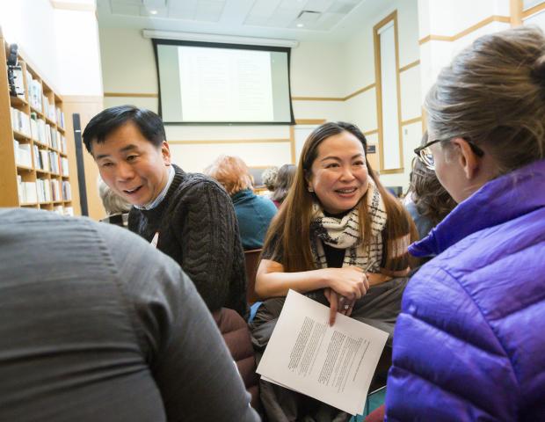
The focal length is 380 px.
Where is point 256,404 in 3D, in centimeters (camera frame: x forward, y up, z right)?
(113, -57, -5)

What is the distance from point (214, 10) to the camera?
725 cm

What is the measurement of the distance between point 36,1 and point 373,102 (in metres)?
6.37

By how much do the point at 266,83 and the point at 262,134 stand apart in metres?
1.14

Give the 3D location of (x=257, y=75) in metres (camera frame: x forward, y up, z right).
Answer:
(8.53, 3.04, -0.34)

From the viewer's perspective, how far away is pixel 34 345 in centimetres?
35

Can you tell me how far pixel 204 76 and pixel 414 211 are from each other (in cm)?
748

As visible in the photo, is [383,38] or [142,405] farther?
[383,38]

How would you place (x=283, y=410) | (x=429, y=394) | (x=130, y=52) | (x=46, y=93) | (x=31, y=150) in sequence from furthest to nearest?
1. (x=130, y=52)
2. (x=46, y=93)
3. (x=31, y=150)
4. (x=283, y=410)
5. (x=429, y=394)

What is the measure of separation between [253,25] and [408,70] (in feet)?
10.7

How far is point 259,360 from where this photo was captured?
3.75 ft

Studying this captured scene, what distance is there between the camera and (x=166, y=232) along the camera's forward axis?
1280 millimetres

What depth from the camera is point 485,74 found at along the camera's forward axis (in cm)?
63

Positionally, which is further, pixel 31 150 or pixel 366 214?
pixel 31 150

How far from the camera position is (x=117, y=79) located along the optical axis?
782cm

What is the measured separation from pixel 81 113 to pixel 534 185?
19.1 feet

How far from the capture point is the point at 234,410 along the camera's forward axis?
1.62 ft

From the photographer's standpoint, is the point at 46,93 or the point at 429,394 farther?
the point at 46,93

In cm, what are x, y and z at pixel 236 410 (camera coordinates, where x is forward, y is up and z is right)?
(50, -26, -5)

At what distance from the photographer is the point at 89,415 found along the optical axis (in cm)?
37

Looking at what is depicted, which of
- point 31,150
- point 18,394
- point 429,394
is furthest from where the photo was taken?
point 31,150

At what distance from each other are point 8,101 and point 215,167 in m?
1.82

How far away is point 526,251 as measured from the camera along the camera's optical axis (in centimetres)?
54
